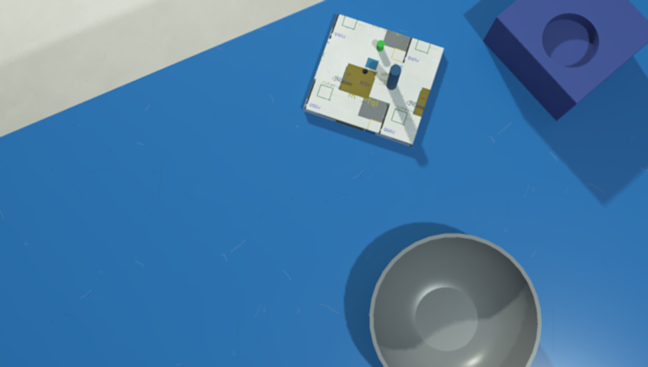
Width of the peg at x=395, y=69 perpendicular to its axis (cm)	1
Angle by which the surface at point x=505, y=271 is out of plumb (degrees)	24
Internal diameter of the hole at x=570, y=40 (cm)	5
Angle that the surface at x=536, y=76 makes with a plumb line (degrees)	0
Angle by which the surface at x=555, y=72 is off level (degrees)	1
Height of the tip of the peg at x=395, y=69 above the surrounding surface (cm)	4
